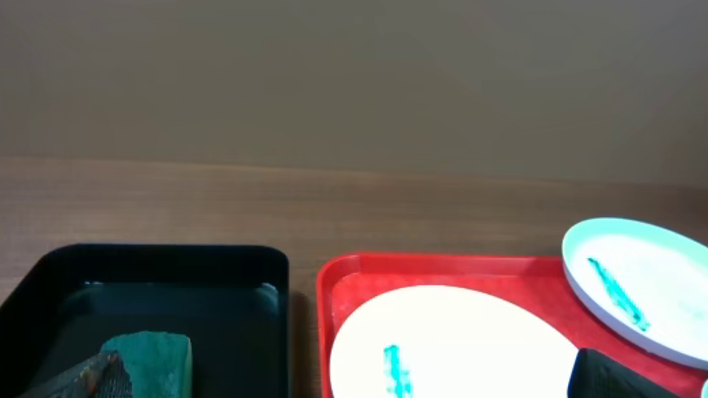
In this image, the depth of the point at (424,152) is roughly 62.8 centimeters.
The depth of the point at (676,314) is 38.9 centimeters.
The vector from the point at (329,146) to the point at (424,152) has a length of 13.5 centimeters.
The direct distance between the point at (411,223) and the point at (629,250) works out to 23.1 centimeters.
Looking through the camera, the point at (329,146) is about 60.7 centimeters away.
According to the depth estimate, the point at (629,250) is 46.0 centimeters from the camera.
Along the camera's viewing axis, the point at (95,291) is 34.9 centimeters out.
